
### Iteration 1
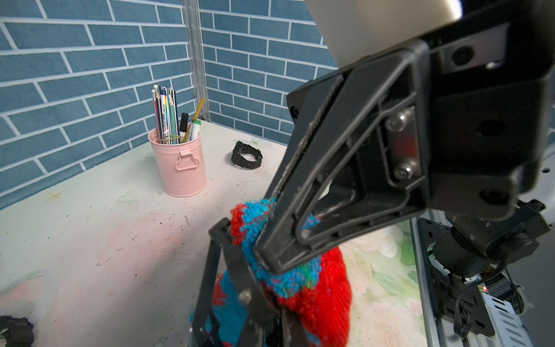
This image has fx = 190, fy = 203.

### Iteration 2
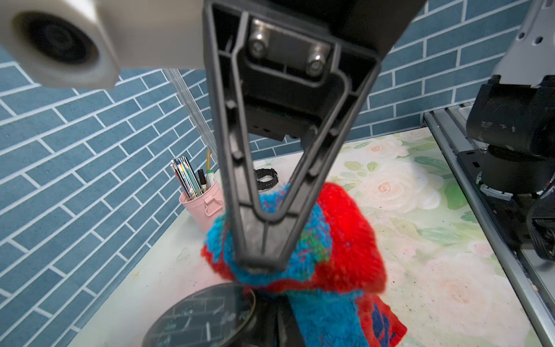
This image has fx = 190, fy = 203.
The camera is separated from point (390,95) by fifty-two centimetres.
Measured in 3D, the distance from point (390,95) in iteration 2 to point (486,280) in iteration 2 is forty-five centimetres.
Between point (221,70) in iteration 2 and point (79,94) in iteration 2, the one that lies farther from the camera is point (79,94) in iteration 2.
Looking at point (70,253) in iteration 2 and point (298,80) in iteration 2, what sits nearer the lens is point (298,80) in iteration 2.
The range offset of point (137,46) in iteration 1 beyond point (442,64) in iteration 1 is forty-three centimetres.
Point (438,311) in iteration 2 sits twenty-two centimetres from the camera.
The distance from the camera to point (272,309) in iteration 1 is eight centimetres.
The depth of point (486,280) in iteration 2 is twenty-two centimetres.
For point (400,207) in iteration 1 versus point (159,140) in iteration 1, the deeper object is point (159,140) in iteration 1.
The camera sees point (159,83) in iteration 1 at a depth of fifty-eight centimetres.
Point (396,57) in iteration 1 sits seven centimetres from the camera.
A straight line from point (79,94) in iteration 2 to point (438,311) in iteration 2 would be seventy-eight centimetres long.
